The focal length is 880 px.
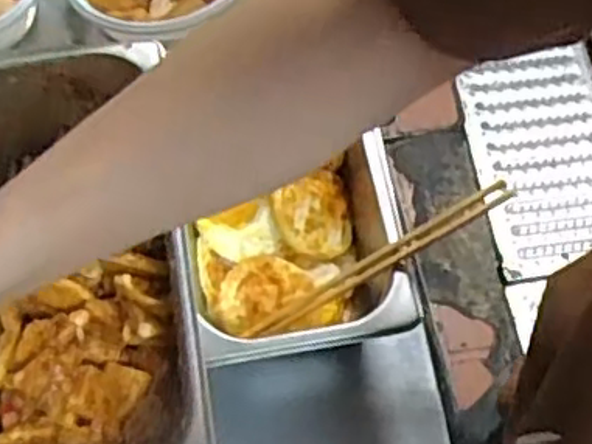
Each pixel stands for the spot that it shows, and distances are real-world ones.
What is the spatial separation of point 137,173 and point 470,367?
1161 mm

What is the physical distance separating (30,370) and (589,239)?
125.4cm

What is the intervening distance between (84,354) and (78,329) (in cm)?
1.8

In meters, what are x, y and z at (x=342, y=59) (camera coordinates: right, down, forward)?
(0.019, -0.066, 0.354)

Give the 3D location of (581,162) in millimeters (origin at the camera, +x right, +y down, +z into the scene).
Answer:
(547, -114, 1673)

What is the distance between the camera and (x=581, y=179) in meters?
1.663

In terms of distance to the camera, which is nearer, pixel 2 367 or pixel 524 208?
pixel 2 367

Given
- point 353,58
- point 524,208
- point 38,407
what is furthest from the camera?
point 524,208

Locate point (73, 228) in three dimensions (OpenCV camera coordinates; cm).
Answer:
(-9.4, 0.3, 37.1)

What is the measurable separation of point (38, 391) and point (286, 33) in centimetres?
35.6

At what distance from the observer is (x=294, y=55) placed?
0.349 meters

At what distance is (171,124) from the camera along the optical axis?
353 millimetres

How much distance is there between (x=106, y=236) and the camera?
376 millimetres

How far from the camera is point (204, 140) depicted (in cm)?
36.0

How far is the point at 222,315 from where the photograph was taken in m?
0.634

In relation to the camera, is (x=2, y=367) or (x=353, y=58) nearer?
(x=353, y=58)

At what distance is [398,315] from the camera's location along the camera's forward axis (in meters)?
0.588

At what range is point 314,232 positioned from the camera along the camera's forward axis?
0.663 metres

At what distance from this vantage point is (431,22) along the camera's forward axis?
327mm

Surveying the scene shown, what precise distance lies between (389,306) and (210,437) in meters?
0.154

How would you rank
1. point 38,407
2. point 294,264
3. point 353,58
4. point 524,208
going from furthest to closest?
point 524,208 → point 294,264 → point 38,407 → point 353,58

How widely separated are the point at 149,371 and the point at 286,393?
11.3 cm
